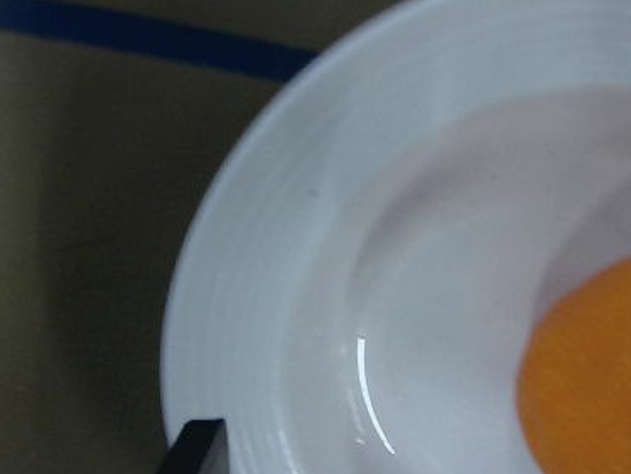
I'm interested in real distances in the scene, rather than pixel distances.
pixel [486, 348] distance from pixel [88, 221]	12.4 centimeters
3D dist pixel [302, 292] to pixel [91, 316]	7.0 centimeters
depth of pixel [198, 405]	21.5 centimeters
